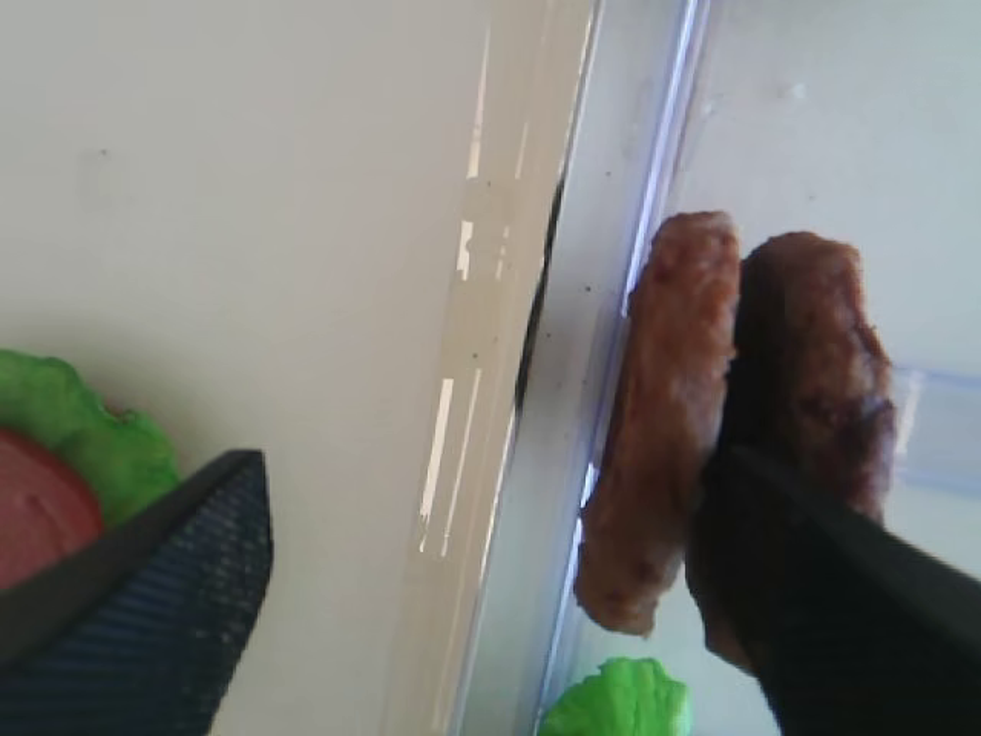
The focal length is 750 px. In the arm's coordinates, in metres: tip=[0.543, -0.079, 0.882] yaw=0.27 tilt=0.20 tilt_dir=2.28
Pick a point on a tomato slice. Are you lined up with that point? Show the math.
Tomato slice: pixel (49, 509)
Going straight down, the gripper lands at: (518, 364)
Offset right in the picture ~ -0.122 m
Offset up in the picture ~ -0.037 m
Picture right, in the arm's axes = (cos(yaw), sin(yaw)) = (cos(0.27), sin(0.27)) = (0.964, 0.267)
Picture up, in the arm's axes = (-sin(yaw), cos(yaw)) = (-0.267, 0.964)
Move = offset right * picture right + offset up * picture up = -0.122 * (0.964, 0.267) + (-0.037) * (-0.267, 0.964) = (-0.108, -0.068) m
Target = tip + move = (0.543, -0.079) + (-0.108, -0.068) = (0.435, -0.147) m
Length of the move = sqrt((-0.108)**2 + (-0.068)**2) = 0.128 m
Lined up (within 0.02 m)? 0.128 >= 0.02, so no
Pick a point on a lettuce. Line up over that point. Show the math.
Lettuce: pixel (632, 698)
Going straight down, the gripper lands at: (518, 364)
Offset right in the picture ~ 0.034 m
Offset up in the picture ~ -0.089 m
Picture right, in the arm's axes = (cos(yaw), sin(yaw)) = (cos(0.27), sin(0.27)) = (0.964, 0.267)
Picture up, in the arm's axes = (-sin(yaw), cos(yaw)) = (-0.267, 0.964)
Move = offset right * picture right + offset up * picture up = 0.034 * (0.964, 0.267) + (-0.089) * (-0.267, 0.964) = (0.057, -0.077) m
Target = tip + move = (0.543, -0.079) + (0.057, -0.077) = (0.600, -0.156) m
Length of the move = sqrt(0.057**2 + (-0.077)**2) = 0.096 m
Lined up before moving (within 0.02 m)? 0.096 >= 0.02, so no
